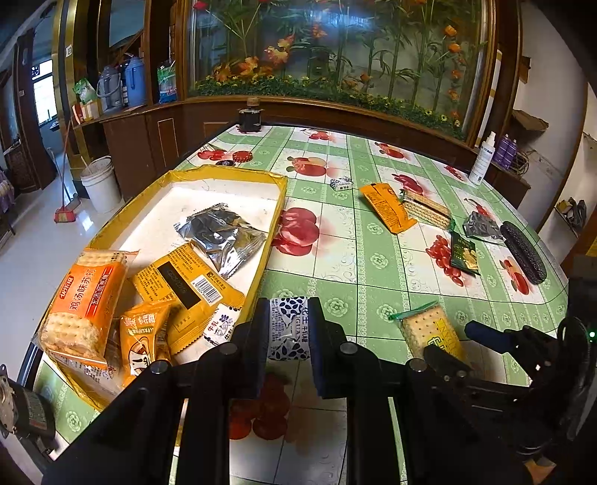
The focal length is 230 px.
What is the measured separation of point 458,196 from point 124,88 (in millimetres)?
1803

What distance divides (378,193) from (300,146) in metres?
0.246

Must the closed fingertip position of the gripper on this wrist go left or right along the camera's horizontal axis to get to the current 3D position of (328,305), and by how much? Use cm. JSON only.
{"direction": "right", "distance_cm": 3.9}

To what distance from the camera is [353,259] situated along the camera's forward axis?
0.249m

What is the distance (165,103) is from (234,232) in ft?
4.497

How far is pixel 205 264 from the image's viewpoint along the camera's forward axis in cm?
20.2

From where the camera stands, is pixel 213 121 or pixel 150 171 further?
pixel 150 171

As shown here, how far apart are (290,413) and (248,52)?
1.417 m

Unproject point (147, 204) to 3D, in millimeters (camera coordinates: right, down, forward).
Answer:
(-190, -55, 268)

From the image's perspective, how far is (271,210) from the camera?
29.7cm

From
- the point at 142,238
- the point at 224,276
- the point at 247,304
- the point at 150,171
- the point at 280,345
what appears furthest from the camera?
the point at 150,171

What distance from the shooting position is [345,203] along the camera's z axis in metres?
0.327

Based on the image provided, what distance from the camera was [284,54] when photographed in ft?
2.943

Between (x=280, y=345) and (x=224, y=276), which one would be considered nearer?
(x=280, y=345)

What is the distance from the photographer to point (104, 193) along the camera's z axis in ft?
4.339

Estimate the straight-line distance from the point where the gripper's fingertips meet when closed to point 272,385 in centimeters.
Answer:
7.5

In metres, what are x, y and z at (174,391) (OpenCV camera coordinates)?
(-0.039, 0.051, 0.061)

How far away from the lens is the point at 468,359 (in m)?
0.158

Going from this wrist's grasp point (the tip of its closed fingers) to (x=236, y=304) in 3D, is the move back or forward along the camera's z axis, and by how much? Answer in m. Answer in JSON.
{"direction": "forward", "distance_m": 0.053}

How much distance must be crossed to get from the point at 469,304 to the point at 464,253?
0.277 feet

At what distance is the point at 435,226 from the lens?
0.309 m

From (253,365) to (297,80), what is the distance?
4.437 feet

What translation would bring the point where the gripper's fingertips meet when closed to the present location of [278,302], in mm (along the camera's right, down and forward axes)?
(-4, -5, -14)

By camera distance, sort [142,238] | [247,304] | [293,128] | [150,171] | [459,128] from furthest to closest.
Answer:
[150,171]
[459,128]
[293,128]
[142,238]
[247,304]

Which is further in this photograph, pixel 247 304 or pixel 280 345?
pixel 247 304

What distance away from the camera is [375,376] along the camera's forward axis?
6.1 centimetres

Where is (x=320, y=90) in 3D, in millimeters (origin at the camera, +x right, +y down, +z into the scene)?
(183, -850, 1051)
